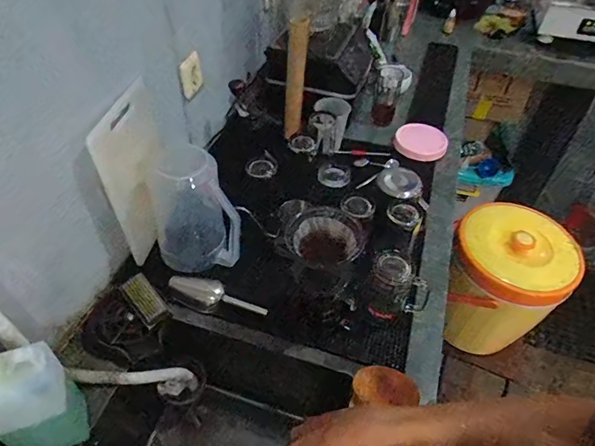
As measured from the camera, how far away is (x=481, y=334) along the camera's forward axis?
1222mm

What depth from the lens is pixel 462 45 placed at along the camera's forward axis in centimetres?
139.4

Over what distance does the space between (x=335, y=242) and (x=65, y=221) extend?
425 mm

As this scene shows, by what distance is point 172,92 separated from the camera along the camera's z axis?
2.819 feet

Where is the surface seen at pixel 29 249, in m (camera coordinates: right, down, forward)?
(-0.390, 0.039, 0.624)

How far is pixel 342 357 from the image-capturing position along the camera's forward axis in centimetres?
72.9

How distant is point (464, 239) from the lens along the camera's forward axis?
3.606ft

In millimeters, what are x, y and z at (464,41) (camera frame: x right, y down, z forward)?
(523, -572, 1398)

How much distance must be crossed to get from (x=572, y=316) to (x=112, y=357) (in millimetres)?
2133

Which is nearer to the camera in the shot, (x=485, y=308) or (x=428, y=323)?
(x=428, y=323)

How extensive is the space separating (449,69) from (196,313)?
1.20m

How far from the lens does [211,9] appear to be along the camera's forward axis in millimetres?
1045

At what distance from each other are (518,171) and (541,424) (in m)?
1.56

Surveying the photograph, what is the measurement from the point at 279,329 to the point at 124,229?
327 millimetres

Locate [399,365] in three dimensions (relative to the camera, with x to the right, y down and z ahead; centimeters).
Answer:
(16.7, 23.4, 72.5)

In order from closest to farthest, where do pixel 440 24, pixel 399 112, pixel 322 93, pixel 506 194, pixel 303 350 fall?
pixel 303 350 < pixel 322 93 < pixel 399 112 < pixel 440 24 < pixel 506 194

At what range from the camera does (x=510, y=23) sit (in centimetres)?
157.3

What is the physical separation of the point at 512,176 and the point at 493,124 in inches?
9.87

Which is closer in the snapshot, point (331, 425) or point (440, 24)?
point (331, 425)

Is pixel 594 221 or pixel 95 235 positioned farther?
pixel 594 221

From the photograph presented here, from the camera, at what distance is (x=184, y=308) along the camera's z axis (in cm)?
77.1

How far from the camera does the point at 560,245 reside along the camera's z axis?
1.06m

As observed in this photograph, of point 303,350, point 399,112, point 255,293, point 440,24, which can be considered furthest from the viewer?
point 440,24
